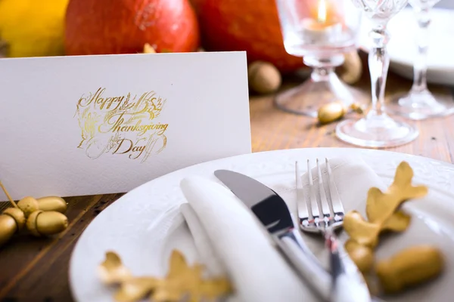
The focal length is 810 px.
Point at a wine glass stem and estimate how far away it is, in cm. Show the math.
Location: (378, 69)
Edges: (375, 115), (380, 26)
Span in the image = √((380 - 375)² + (115 - 26)²) = 89 px
Physical span ≈ 7.4 cm
Distance from the camera = focal length × physical span / span in the image = 810 × 7.4 / 89 = 67.3 cm
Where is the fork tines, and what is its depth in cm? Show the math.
Location: (324, 204)
Edges: (308, 159), (323, 228)
Span in the image = √((323 - 308)² + (228 - 159)²) = 71 px
Physical span ≈ 4.3 cm
Distance from the camera = focal length × physical span / span in the image = 810 × 4.3 / 71 = 49.1 cm
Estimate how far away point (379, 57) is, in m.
0.66
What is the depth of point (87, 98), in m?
0.56
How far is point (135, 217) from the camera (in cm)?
48.7
